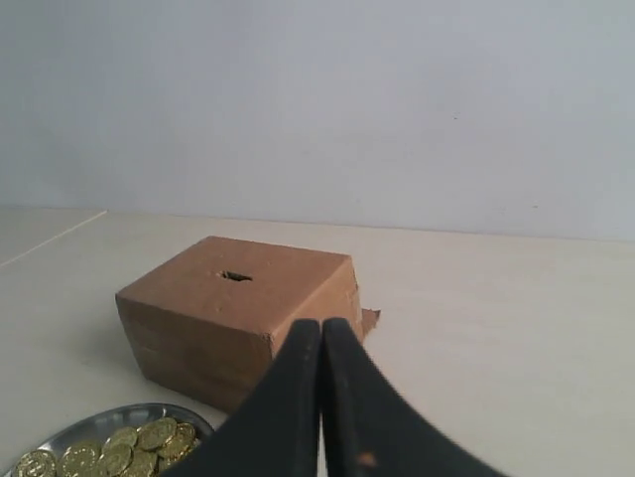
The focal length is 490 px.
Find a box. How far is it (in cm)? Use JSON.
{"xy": [238, 313], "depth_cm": 40.9}
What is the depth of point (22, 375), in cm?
57.3
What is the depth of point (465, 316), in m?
0.537
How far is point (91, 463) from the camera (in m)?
0.423
